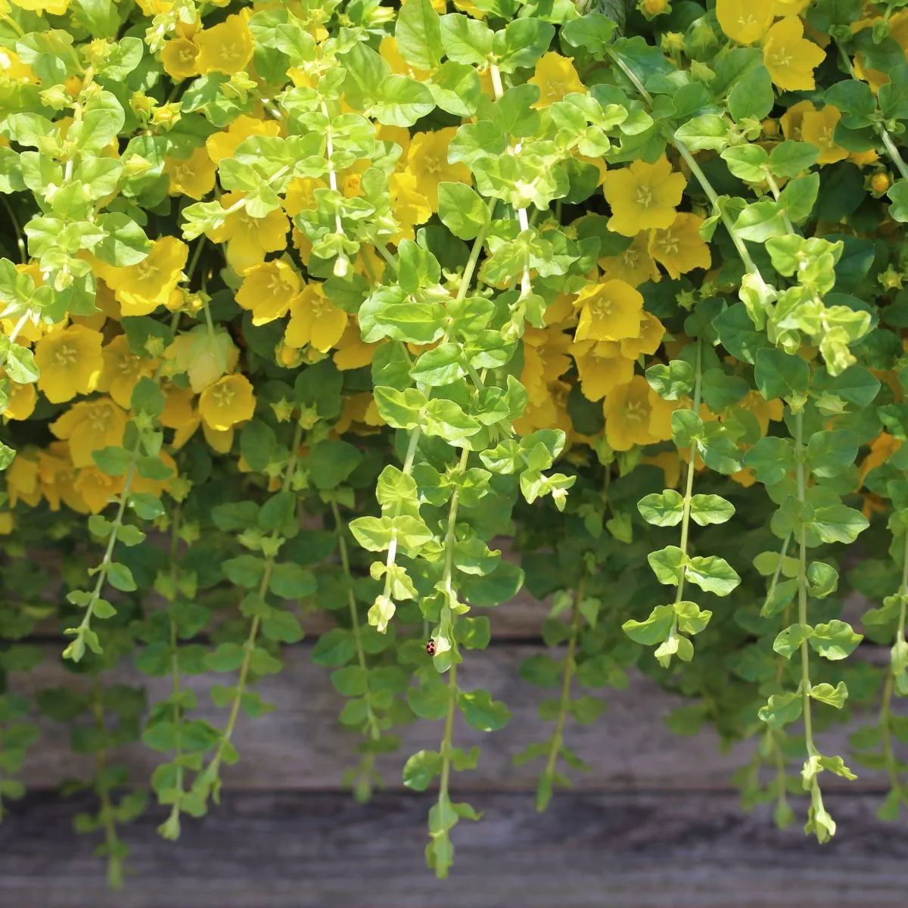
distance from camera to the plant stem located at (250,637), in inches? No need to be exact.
21

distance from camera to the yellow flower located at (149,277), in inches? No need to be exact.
19

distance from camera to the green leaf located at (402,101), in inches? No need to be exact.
18

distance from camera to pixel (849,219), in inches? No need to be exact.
19

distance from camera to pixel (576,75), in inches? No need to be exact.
18

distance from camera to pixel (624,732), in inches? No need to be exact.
26

